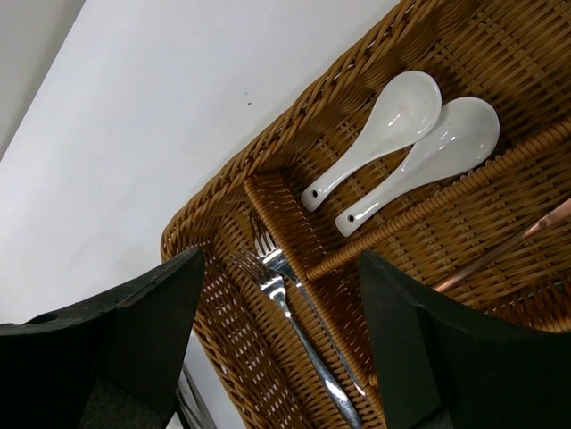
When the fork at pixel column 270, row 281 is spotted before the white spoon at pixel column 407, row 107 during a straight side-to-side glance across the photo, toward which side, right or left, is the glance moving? Right.
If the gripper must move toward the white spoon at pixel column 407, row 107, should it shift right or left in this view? Right.
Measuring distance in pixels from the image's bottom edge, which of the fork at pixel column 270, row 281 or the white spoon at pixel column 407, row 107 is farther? The white spoon.
